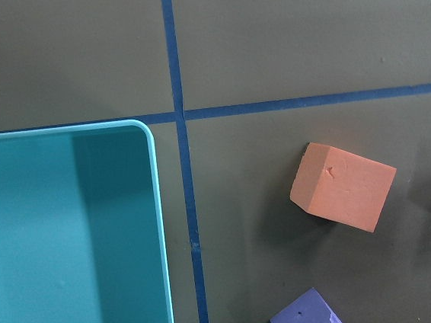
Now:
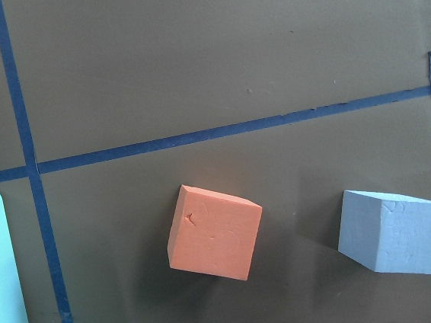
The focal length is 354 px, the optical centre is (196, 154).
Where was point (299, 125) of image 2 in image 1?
[426, 97]
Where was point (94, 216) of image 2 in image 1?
[228, 163]
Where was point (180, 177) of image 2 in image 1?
[307, 135]
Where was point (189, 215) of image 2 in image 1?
[329, 169]
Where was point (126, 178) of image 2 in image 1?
[259, 132]
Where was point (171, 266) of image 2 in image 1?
[308, 211]
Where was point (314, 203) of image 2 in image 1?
[429, 172]
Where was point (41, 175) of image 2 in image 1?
[186, 121]
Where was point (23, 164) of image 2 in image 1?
[172, 110]
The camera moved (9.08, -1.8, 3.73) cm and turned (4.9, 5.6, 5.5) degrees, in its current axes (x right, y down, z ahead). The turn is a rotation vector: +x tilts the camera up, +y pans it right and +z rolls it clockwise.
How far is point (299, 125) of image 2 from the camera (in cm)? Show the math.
Match in image 1: (426, 97)
Lens distortion: small
Without the rotation = (426, 97) rotated by (-4.9, -5.6, -5.5) degrees = (373, 111)
Disparity in x = 373 - 299 = 74 px
Pixels from centre = 373 - 196 = 177 px
Depth = (focal length * move right - pixels from centre * move ahead) / disparity = (354 * 9.08 - 177 * 3.73) / 74 = (3214.32 - 660.21) / 74 = 2554.11 / 74 = 34.5 cm
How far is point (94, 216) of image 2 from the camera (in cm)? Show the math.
Match in image 1: (228, 163)
Lens distortion: small
Without the rotation = (228, 163) rotated by (-4.9, -5.6, -5.5) degrees = (196, 192)
Disparity in x = 196 - 94 = 102 px
Pixels from centre = 196 - 196 = 0 px
Depth = (focal length * move right - pixels from centre * move ahead) / disparity = (354 * 9.08 - 0 * 3.73) / 102 = (3214.32 - 0) / 102 = 3214.32 / 102 = 31.5 cm
